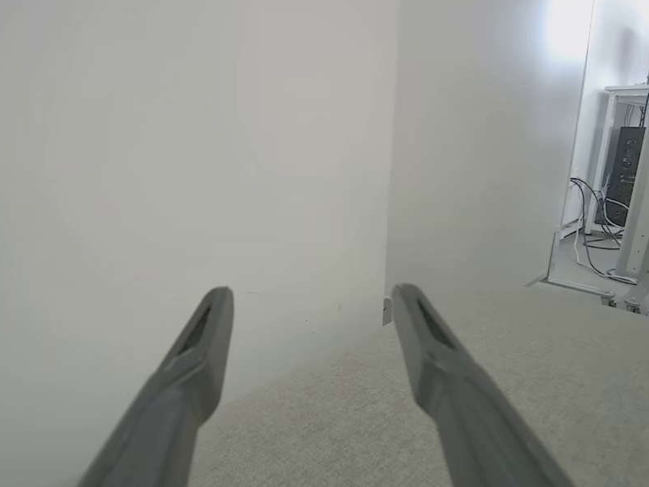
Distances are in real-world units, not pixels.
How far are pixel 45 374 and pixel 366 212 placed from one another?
435 millimetres

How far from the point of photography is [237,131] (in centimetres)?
42.4

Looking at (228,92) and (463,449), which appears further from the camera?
(228,92)

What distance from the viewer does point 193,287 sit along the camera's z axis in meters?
0.430

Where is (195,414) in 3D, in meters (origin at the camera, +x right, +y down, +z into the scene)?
(-0.025, 0.033, 0.078)

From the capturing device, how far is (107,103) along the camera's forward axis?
0.331 meters

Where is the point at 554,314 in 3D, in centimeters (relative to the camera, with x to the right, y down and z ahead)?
(25.3, 7.8, 44.9)

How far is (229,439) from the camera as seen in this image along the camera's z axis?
0.271 meters

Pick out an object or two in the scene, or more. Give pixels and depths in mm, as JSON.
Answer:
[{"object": "pale partition wall", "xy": [79, 158], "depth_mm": 325}]

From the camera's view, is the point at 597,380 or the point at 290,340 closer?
the point at 597,380

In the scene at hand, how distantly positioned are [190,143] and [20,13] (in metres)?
0.160

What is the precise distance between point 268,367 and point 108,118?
351 mm

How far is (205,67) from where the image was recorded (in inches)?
15.07

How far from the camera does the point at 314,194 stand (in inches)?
20.65

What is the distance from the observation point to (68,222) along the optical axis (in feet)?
1.090

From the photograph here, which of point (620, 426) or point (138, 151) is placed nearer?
point (620, 426)

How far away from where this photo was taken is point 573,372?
0.333 metres

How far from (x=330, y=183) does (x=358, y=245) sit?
116mm
